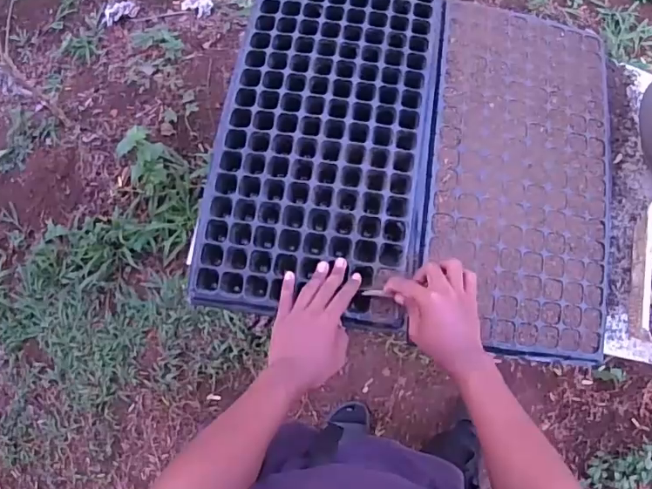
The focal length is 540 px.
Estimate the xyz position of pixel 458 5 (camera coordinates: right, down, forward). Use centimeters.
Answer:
(19.5, -37.7, 75.7)

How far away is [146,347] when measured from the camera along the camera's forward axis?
56.00 inches

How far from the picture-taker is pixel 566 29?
750 millimetres

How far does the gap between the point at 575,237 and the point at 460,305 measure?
0.233 meters

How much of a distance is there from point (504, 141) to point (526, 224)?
12.1cm

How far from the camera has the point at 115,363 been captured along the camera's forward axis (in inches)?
55.75

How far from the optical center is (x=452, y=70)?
0.731 m

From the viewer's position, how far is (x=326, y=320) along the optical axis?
59.9 centimetres

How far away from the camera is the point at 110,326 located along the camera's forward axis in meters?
1.433

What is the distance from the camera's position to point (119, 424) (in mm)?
1406

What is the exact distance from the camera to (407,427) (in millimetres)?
1331

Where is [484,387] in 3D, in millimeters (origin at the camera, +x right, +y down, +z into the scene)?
(157, 140, 498)

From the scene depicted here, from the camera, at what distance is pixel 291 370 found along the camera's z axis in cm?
53.9

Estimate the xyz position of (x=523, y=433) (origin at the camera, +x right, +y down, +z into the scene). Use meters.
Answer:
(0.175, 0.167, 0.432)
